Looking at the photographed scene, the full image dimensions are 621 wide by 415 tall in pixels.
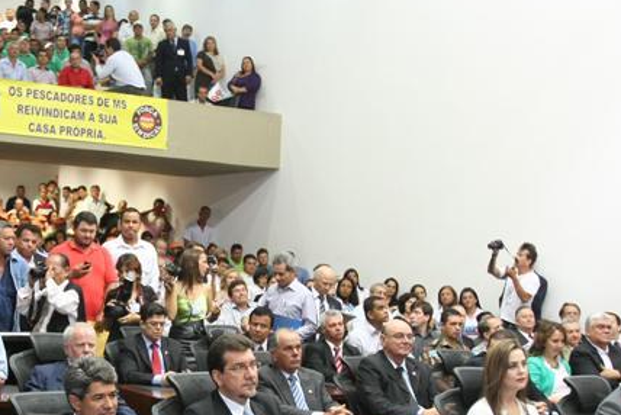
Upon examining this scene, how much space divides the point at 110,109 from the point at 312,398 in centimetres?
676

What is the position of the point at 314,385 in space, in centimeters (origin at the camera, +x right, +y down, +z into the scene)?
(2, 108, 617)

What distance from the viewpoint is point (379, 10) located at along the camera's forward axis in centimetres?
1202

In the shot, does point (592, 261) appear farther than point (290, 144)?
No

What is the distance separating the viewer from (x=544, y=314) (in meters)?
10.0

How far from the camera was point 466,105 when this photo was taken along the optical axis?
10981mm

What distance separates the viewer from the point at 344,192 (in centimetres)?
1226

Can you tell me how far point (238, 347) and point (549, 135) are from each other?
679cm

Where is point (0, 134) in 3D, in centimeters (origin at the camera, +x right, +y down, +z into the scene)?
(-353, -86, 1141)

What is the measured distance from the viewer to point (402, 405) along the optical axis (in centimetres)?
632

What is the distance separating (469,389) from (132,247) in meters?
4.34

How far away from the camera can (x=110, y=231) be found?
11.3 m

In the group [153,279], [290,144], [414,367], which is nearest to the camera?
[414,367]

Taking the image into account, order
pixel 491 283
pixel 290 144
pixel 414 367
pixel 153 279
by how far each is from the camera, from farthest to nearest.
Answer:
pixel 290 144 → pixel 491 283 → pixel 153 279 → pixel 414 367

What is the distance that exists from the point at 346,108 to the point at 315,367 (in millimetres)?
5771

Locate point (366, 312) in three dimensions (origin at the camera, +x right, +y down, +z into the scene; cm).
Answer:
(48, 93, 906)

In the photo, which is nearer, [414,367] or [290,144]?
[414,367]

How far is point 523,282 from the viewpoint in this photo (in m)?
9.78

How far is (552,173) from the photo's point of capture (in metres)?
10.1

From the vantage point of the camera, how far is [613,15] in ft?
32.3

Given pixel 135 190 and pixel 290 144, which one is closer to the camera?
pixel 290 144

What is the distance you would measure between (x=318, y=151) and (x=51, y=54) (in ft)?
11.6

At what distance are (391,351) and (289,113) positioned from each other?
23.2 ft
